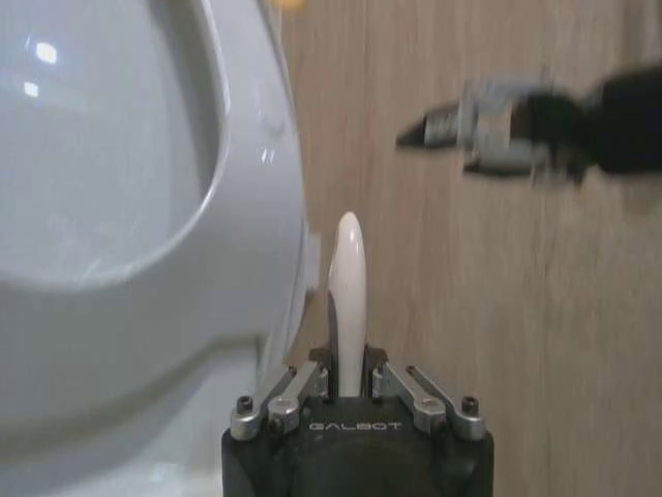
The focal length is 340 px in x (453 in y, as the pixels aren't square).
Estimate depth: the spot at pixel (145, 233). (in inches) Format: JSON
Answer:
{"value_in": 11.6}
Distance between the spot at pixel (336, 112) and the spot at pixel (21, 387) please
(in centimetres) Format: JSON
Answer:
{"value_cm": 62.6}
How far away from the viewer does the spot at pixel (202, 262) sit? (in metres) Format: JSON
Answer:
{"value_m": 0.258}
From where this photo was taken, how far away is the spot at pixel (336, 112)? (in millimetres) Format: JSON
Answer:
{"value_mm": 718}
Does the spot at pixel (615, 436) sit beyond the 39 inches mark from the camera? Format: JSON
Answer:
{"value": false}
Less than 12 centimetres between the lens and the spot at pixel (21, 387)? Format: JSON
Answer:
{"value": false}
